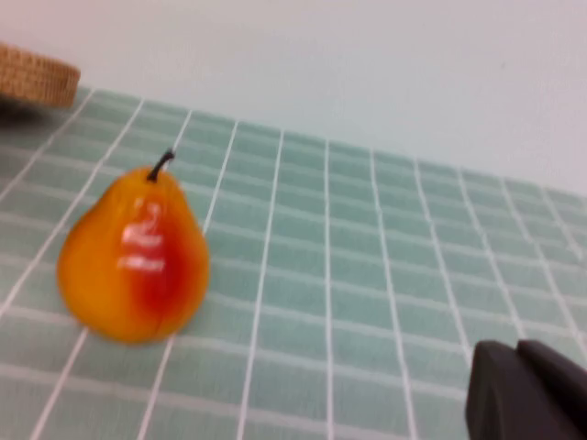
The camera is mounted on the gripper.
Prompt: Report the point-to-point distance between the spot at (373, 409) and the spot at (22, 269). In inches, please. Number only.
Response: 8.0

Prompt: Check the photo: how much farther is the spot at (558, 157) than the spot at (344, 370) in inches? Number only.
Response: 10.5

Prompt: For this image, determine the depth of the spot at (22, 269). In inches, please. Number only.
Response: 11.9

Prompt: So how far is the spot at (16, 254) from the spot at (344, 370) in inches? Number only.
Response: 7.6

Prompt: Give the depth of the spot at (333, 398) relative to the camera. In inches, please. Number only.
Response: 11.5

